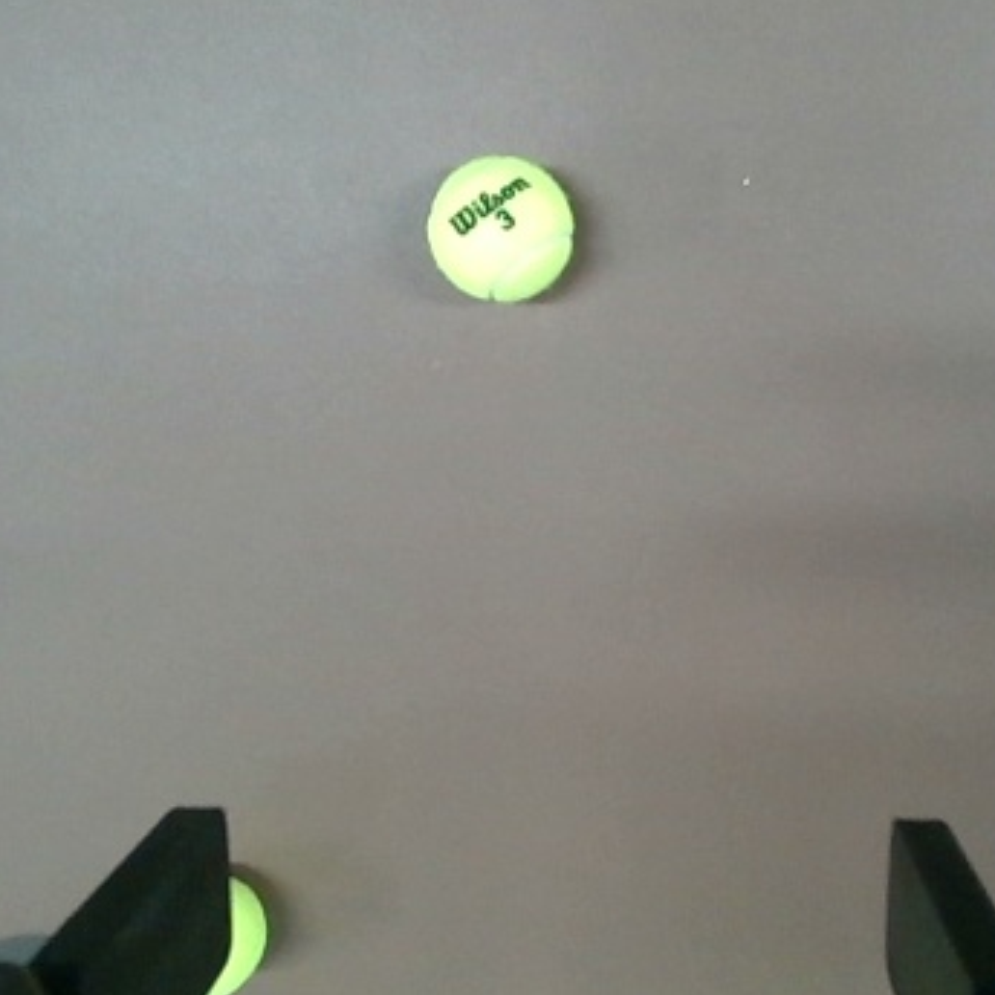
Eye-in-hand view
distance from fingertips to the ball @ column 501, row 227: 39 cm
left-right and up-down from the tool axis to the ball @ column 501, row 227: 5 cm to the left, then 14 cm up
